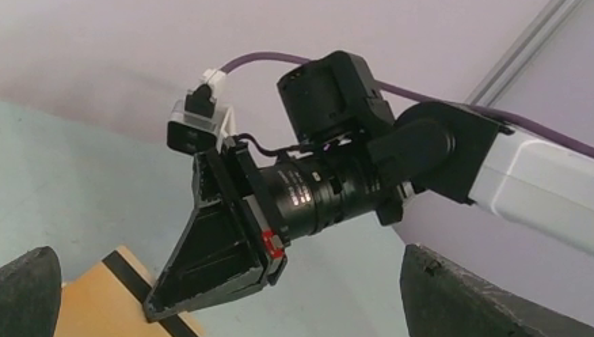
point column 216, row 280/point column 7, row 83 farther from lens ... point column 7, row 83
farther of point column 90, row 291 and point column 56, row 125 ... point column 56, row 125
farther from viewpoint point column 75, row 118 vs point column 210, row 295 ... point column 75, row 118
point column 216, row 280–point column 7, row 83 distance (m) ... 0.339
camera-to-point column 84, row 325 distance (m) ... 0.352
